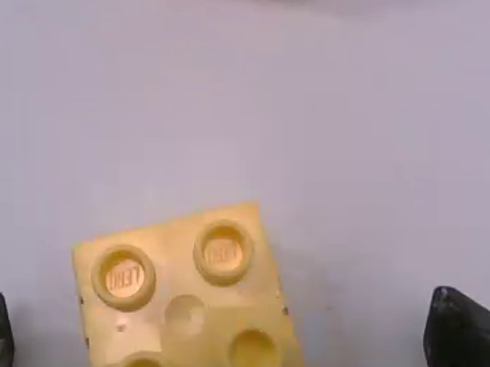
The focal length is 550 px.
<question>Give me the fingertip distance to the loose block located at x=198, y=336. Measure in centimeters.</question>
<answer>Approximately 1.4 cm.</answer>
